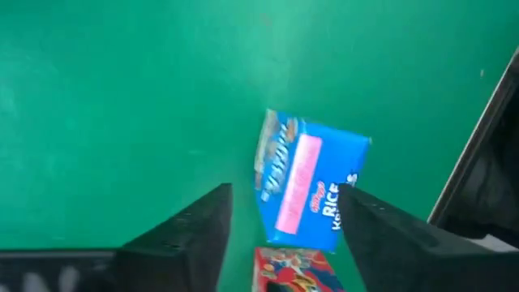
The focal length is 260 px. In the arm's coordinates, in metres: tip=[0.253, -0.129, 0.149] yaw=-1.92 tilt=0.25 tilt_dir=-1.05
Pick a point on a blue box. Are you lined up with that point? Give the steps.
Blue box: at (312, 178)
Going straight down, the gripper lands at: (247, 144)
Gap right in the image ≈ 0.022 m
Gap up in the image ≈ -0.003 m
Image right, in the arm's axes = (cos(yaw), sin(yaw)) = (cos(-1.92), sin(-1.92)) = (-0.342, -0.940)
Image up, in the arm's axes = (-sin(yaw), cos(yaw)) = (0.940, -0.342)
Move = gap right × image right + gap up × image up = 0.022 × (-0.342, -0.940) + (-0.003) × (0.940, -0.342) = (-0.010, -0.020) m
Goal = tip + move = (0.253, -0.129) + (-0.010, -0.020) = (0.243, -0.149) m
Distance to move = √((-0.010)² + (-0.020)²) = 0.022 m
Lined up (within 0.02 m)? 0.022 ≥ 0.02, so no
